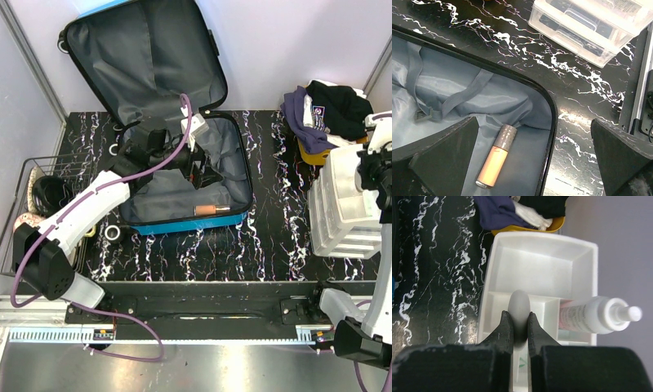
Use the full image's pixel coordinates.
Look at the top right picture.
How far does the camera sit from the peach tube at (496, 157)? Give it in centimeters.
36.0 centimeters

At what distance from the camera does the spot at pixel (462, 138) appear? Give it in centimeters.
12.4 centimeters

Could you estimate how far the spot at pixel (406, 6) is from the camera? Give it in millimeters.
479 millimeters

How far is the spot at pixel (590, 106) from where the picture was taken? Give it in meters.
0.468 meters

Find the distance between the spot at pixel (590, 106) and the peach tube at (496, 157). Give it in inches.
10.0 inches

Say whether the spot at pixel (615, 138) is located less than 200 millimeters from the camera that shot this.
Yes

